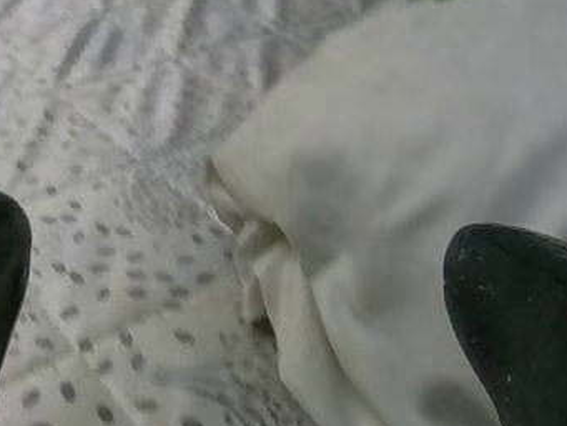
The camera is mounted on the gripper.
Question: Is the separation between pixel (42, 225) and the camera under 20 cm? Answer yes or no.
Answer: no

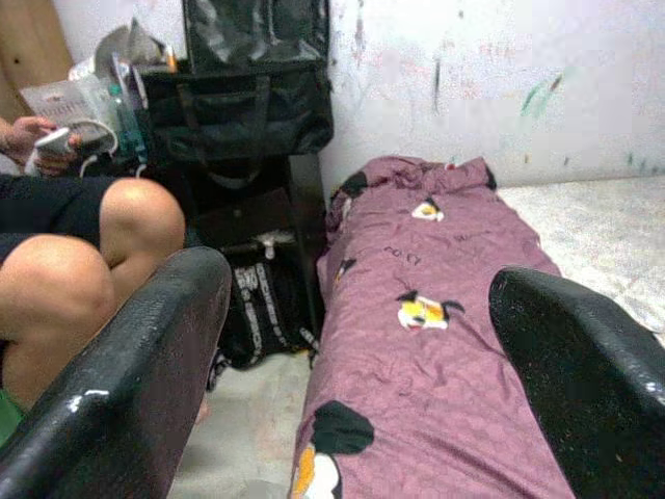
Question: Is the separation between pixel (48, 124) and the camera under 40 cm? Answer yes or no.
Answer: no

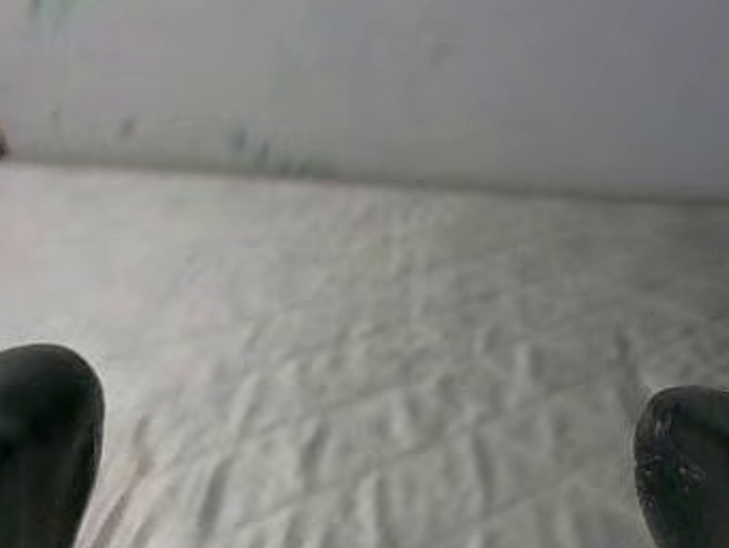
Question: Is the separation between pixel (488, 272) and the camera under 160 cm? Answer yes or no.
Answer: yes

